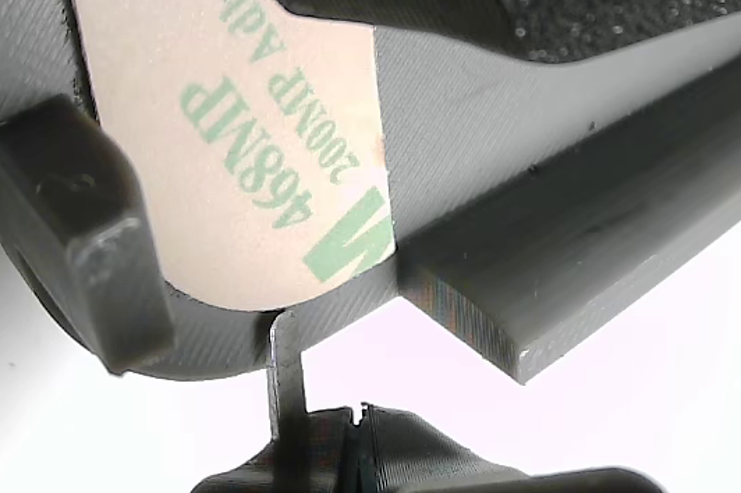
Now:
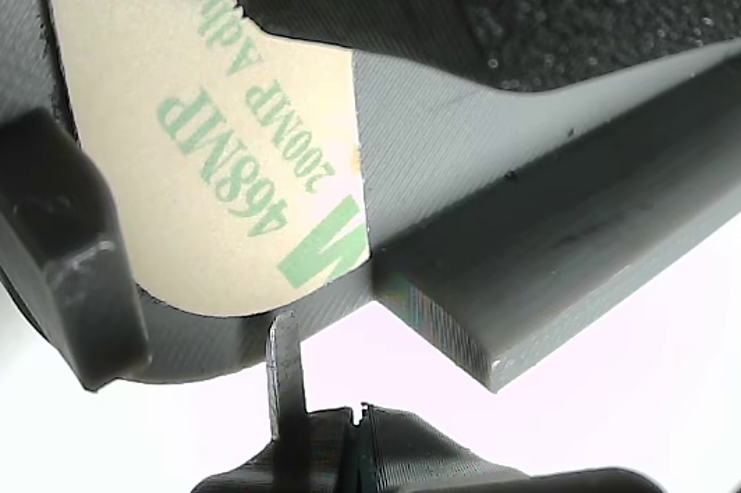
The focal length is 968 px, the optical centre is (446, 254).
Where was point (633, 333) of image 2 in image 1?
[655, 338]
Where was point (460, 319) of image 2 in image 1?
[487, 311]
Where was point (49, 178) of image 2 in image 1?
[72, 159]
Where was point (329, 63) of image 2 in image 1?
[351, 51]
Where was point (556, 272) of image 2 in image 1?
[582, 262]
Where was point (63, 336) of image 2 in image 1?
[87, 318]
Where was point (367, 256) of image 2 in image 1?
[392, 250]
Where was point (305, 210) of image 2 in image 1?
[330, 202]
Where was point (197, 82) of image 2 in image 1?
[219, 69]
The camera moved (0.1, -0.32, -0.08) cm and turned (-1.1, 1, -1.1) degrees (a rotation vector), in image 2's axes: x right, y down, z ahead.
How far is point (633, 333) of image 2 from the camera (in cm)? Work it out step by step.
Match in image 1: (655, 338)
Lens distortion: small
Corrected for the turn = (655, 338) rotated by (1.1, -1, 1.1) degrees = (636, 323)
Disparity in y = 323 - 333 = -10 px
Pixels from centre = 323 - 254 = 69 px
Depth = (focal length · move down - pixels from centre · move ahead) / disparity = (968 · (-0.32) - 69 · (-0.08)) / (-10) = (-309.76 - (-5.52)) / (-10) = -304.24 / (-10) = 30.4 cm
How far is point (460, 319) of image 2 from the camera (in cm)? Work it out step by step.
Match in image 1: (487, 311)
Lens distortion: small
Corrected for the turn = (487, 311) rotated by (1.1, -1, 1.1) degrees = (469, 293)
Disparity in y = 293 - 319 = -26 px
Pixels from centre = 293 - 254 = 39 px
Depth = (focal length · move down - pixels from centre · move ahead) / disparity = (968 · (-0.32) - 39 · (-0.08)) / (-26) = (-309.76 - (-3.12)) / (-26) = -306.64 / (-26) = 11.8 cm
